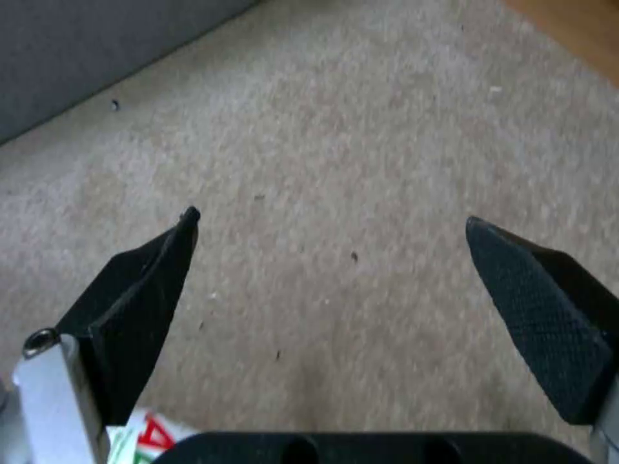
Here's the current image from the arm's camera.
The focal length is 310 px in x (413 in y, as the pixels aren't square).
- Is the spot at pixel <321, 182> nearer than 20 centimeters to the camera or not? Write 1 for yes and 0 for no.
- 0
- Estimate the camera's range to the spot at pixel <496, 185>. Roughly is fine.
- 23 centimeters
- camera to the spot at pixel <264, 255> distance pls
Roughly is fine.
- 23 centimeters
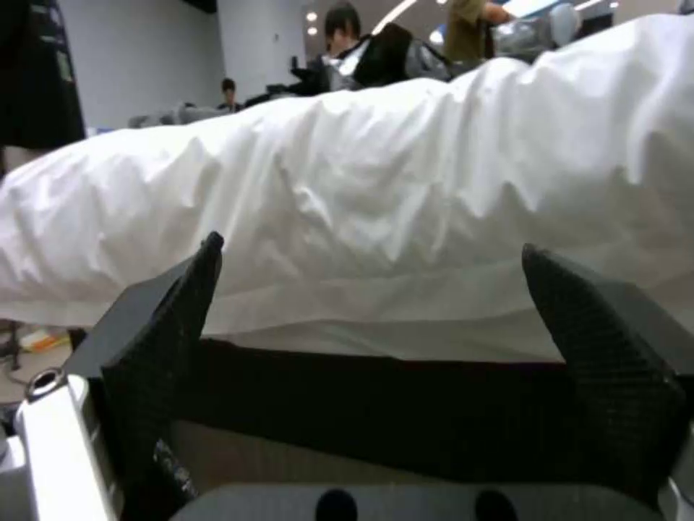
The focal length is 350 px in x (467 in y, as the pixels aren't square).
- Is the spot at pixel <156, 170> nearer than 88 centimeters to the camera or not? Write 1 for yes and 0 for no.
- 1
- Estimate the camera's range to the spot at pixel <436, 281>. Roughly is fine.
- 31 centimeters
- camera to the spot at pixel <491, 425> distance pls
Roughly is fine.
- 37 centimeters
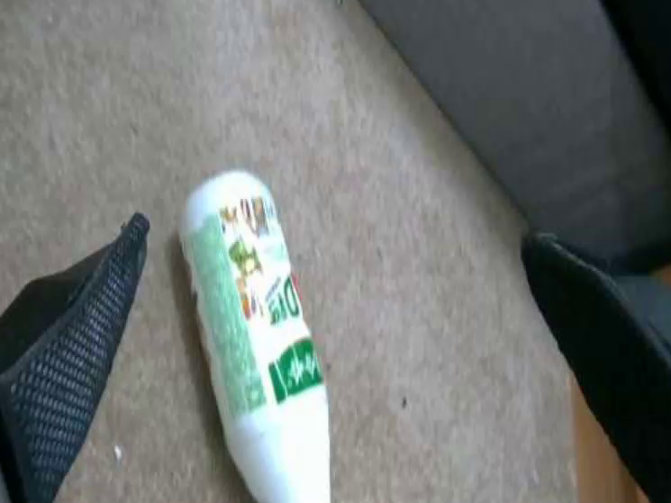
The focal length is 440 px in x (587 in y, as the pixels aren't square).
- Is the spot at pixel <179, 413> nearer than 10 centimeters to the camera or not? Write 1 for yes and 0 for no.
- 0
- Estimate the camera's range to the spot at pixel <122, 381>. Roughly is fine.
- 19 centimeters
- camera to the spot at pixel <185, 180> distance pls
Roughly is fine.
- 25 centimeters
